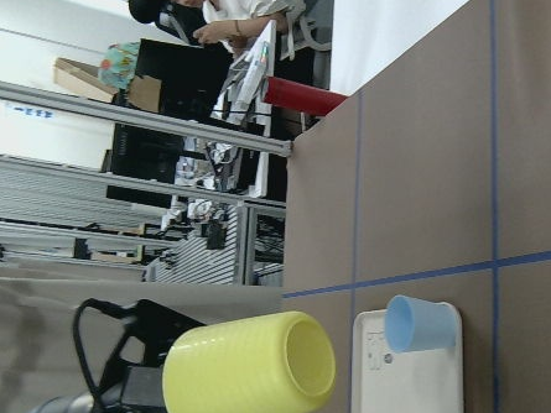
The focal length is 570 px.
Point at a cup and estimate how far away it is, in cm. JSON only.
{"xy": [420, 324], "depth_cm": 73.2}
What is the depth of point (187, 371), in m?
0.423
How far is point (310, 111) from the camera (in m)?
1.369
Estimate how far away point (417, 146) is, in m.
0.932
